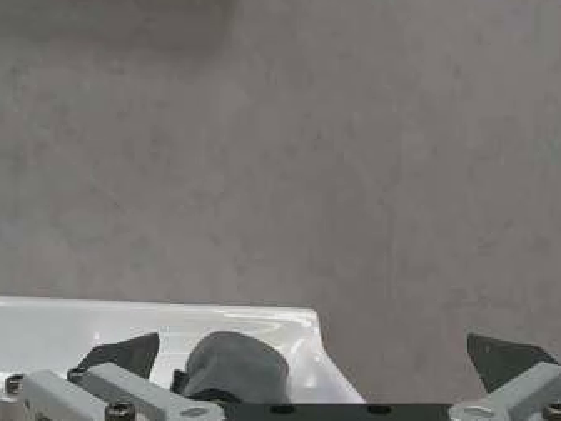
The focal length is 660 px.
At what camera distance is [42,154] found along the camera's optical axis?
628 millimetres

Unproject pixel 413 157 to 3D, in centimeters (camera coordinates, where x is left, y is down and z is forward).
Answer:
(-14.0, -5.6, 69.1)

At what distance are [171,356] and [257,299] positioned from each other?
0.109 metres

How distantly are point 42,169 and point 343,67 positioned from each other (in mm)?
317

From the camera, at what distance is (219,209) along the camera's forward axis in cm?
66.0

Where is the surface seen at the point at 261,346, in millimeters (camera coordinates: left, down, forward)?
(17, 118, 568)

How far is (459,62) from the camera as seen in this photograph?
69.4cm

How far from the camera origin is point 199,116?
2.136 ft

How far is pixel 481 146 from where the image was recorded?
70.3 centimetres

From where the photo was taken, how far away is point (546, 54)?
71.0 centimetres

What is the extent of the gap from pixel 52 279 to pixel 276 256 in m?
0.221

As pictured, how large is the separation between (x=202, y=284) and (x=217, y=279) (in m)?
0.016

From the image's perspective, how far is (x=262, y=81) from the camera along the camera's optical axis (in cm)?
65.9

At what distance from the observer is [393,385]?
2.302 ft

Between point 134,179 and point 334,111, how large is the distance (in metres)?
0.215

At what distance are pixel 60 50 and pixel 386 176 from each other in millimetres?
349

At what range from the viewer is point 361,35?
0.674 metres

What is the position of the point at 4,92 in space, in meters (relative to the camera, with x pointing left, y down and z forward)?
(0.264, -0.112, 0.618)

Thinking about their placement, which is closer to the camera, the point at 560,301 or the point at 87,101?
the point at 87,101
